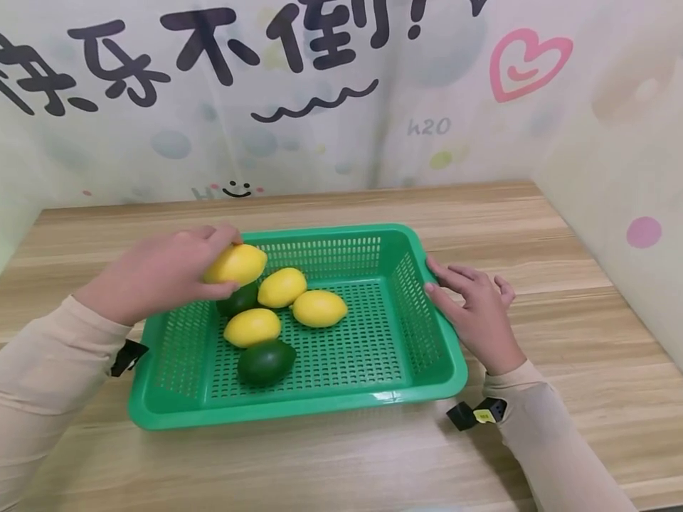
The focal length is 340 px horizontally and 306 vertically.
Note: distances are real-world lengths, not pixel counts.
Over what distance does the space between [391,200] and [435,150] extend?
0.13m

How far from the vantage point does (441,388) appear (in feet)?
1.15

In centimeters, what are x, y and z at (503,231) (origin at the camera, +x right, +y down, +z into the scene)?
(30.4, -5.1, 64.3)

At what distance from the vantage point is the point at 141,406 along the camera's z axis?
12.96 inches

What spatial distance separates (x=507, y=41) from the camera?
0.51 meters

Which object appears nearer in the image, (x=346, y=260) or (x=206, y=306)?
(x=206, y=306)

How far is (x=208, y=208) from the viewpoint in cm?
67.0

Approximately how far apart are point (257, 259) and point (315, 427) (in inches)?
9.41

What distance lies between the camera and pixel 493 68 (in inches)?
21.30

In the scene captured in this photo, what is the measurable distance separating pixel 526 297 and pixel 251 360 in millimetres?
434

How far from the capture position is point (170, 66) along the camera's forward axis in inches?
18.05

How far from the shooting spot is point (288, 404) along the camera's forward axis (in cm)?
33.6

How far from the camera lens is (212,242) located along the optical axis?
1.092 feet

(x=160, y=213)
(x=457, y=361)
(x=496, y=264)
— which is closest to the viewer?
(x=457, y=361)

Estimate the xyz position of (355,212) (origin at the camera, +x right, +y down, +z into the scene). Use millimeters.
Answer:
(27, -95, 678)

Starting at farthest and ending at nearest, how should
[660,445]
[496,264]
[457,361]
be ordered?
[496,264] > [660,445] > [457,361]

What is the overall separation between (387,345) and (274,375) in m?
0.16

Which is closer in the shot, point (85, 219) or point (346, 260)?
point (346, 260)

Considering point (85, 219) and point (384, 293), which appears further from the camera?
point (85, 219)

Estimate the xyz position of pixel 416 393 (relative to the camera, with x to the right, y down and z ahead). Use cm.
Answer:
(7.6, 15.5, 34.6)

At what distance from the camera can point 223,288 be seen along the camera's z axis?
347 mm

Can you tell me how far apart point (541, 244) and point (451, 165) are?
23.7cm

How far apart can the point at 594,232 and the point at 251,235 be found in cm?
58.3
